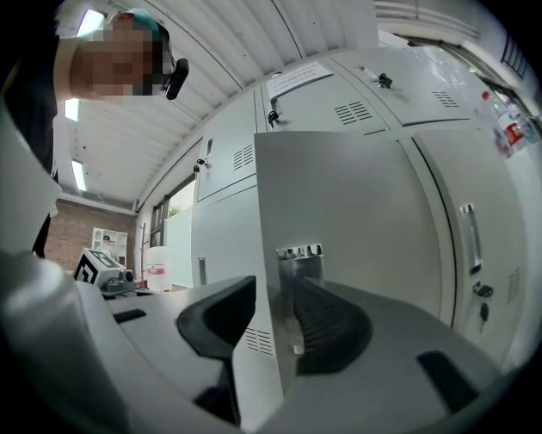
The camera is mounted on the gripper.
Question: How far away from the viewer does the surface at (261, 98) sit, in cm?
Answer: approximately 35.9 centimeters

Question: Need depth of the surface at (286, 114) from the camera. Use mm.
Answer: approximately 289 millimeters

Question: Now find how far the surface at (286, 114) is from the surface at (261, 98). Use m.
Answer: approximately 0.173 meters

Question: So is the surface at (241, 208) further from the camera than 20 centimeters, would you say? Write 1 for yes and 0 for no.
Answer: 1

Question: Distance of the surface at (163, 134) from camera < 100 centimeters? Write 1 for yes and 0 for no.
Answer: 0

